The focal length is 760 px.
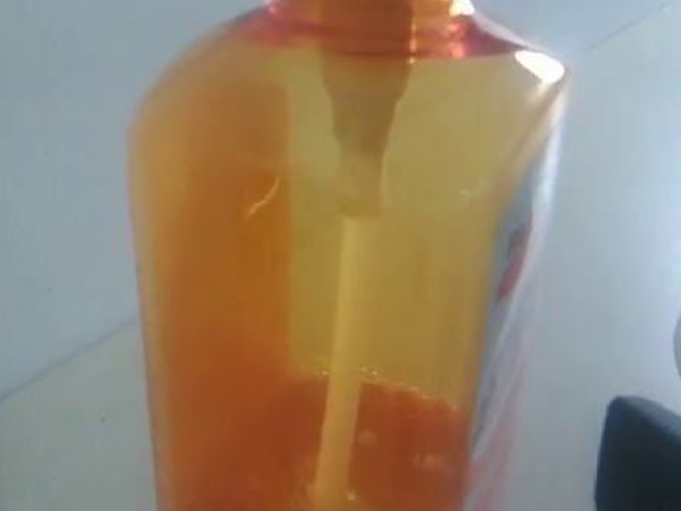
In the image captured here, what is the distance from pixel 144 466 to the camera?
0.34m

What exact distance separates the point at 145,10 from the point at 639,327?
12.54 inches

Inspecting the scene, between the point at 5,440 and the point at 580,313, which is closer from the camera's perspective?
the point at 5,440

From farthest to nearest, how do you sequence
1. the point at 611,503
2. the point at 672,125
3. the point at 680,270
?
the point at 672,125 > the point at 680,270 > the point at 611,503

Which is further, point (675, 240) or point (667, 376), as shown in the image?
point (675, 240)

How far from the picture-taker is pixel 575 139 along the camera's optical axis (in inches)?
29.38

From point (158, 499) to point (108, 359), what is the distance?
11.3 cm

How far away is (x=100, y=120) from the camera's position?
365 mm

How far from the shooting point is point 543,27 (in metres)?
0.87

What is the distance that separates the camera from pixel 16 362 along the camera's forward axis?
377 mm

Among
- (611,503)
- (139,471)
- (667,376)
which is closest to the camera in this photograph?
(611,503)

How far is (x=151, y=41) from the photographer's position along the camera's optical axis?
373 mm

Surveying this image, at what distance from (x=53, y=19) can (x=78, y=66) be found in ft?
0.08

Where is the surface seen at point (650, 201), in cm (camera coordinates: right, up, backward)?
(24.0, 4.1, -61.0)

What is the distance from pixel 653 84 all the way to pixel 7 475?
0.83 metres

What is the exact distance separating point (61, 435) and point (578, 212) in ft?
1.33

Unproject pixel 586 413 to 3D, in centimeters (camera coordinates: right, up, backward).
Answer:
(11.9, -7.7, -37.8)

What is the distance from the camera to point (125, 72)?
0.37 m

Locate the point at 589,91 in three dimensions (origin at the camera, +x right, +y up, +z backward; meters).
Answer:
(0.284, 0.188, -0.898)

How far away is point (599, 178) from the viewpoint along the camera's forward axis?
0.66 m

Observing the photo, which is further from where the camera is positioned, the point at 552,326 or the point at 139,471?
the point at 552,326

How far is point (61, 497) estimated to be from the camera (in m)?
0.33

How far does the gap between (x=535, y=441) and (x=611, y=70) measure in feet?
2.41
